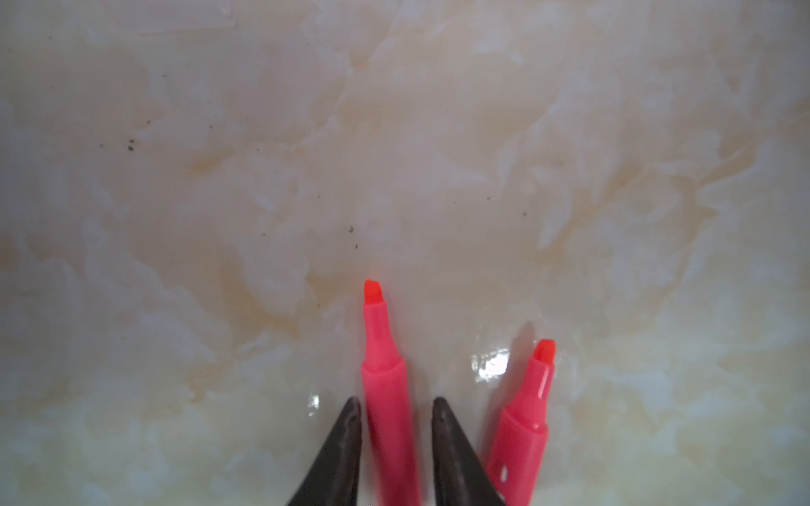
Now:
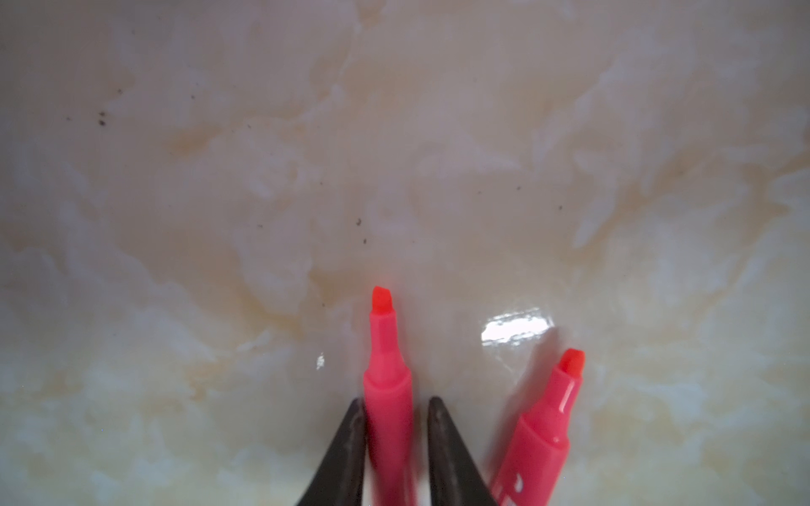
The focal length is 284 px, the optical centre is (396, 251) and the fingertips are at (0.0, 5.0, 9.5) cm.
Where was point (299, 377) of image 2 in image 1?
[294, 376]
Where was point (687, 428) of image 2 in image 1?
[660, 417]
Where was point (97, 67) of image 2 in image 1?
[131, 104]
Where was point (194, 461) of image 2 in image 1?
[188, 468]
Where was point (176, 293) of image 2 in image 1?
[183, 297]
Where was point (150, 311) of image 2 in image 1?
[157, 316]
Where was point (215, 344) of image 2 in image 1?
[216, 346]
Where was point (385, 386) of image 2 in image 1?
[381, 370]
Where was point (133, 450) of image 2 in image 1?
[128, 458]
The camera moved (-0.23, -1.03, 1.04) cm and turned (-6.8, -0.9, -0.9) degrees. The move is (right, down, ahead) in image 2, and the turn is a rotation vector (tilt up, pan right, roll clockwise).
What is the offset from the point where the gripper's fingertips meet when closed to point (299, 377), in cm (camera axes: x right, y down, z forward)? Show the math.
In image 1: (294, 376)
Lens distortion: small
Without the rotation = (294, 376) rotated by (6.8, 0.9, 0.9) degrees = (302, 336)
Disparity in y = 336 - 377 = -41 px
Pixels from centre = 336 - 251 = 85 px
Depth = (focal length · move down - pixels from centre · move ahead) / disparity = (284 · (-1.03) - 85 · 1.04) / (-41) = (-292.52 - 88.4) / (-41) = -380.92 / (-41) = 9.3 cm
Right of the camera ≈ -3.2 cm
Down from the camera ≈ 3.9 cm
Offset = (right, down, depth) - fingertips = (-3.2, 3.9, 9.3) - (0.0, 5.0, 9.5) = (-3.2, -1.1, -0.2) cm
Between the fingers? maybe
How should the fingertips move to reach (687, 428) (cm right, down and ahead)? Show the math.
In image 1: (660, 417)
Lens distortion: small
Without the rotation = (660, 417) rotated by (6.8, 0.9, 0.9) degrees = (650, 380)
Disparity in y = 380 - 428 = -48 px
Pixels from centre = 380 - 251 = 129 px
Depth = (focal length · move down - pixels from centre · move ahead) / disparity = (284 · (-1.03) - 129 · 1.04) / (-48) = (-292.52 - 134.16) / (-48) = -426.68 / (-48) = 8.9 cm
Right of the camera ≈ 9.2 cm
Down from the camera ≈ 5.2 cm
Offset = (right, down, depth) - fingertips = (9.2, 5.2, 8.9) - (0.0, 5.0, 9.5) = (9.2, 0.2, -0.6) cm
Between the fingers? no
